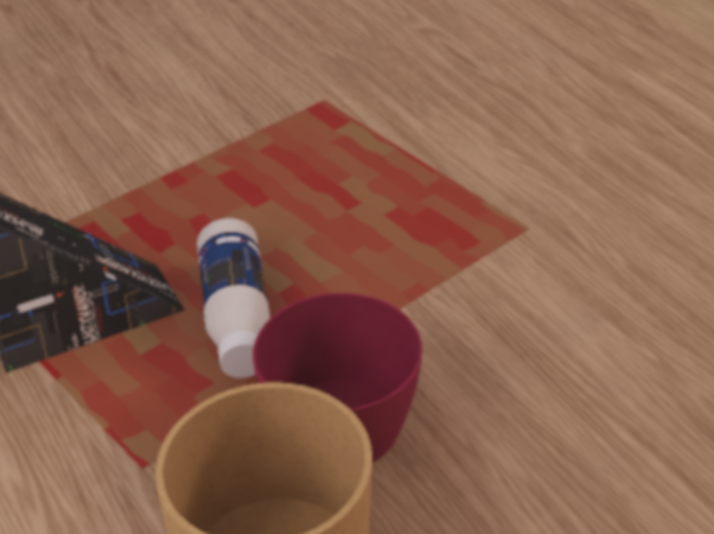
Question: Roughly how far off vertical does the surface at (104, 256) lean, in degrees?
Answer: 43

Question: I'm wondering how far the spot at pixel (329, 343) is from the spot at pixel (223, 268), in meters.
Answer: 0.098

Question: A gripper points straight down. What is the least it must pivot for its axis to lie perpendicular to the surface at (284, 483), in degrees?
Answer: 87

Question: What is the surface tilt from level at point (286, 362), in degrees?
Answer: 77

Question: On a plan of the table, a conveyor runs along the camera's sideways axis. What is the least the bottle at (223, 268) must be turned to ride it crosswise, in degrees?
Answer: 8

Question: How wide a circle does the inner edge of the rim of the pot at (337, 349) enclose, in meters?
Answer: 0.101

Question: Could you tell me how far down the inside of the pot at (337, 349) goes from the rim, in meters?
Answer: 0.065

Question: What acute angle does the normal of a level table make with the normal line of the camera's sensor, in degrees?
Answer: 50

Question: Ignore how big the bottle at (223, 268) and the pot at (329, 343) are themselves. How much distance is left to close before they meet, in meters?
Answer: 0.018

